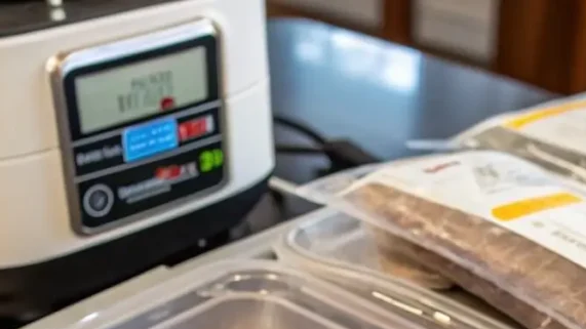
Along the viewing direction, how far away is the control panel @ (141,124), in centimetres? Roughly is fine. 63
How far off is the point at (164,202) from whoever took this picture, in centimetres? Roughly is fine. 66
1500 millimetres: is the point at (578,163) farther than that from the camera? Nope.
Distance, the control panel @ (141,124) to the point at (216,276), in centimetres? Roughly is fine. 7
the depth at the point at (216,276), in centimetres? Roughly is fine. 63
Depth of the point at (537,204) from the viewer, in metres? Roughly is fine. 0.61
